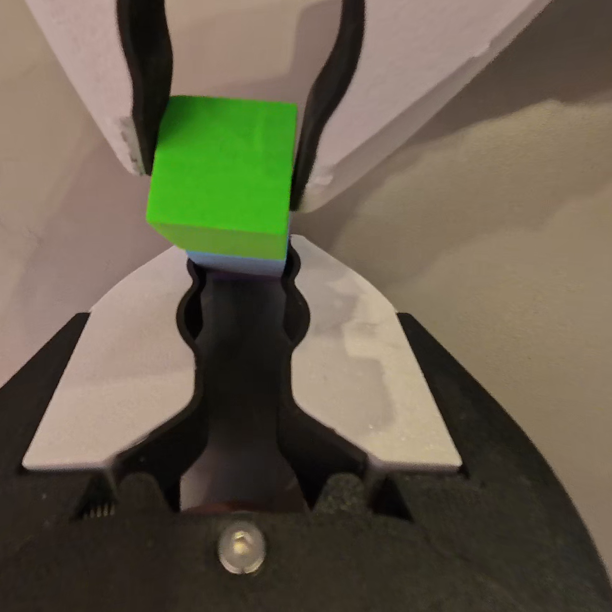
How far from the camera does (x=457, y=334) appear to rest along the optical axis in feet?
0.497

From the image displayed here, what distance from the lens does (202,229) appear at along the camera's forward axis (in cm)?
6.8

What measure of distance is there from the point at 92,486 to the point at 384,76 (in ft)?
0.242

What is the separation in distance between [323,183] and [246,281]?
7.7 cm

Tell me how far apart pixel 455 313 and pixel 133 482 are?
12.5 cm

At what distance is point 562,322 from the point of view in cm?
15.7

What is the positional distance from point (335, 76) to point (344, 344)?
0.052 metres

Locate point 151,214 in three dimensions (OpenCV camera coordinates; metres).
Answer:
(-0.028, -0.016, 0.065)

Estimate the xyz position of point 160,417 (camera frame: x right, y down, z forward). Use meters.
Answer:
(-0.026, 0.019, 0.067)

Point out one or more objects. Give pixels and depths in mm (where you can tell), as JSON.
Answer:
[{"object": "green cube", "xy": [223, 170], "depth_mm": 67}, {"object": "light blue cube", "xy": [235, 264]}]

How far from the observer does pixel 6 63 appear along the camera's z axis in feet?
0.447

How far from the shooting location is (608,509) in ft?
0.499

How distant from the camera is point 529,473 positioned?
6.9cm

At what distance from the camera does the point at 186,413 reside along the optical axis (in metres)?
0.069

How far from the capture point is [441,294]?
152mm
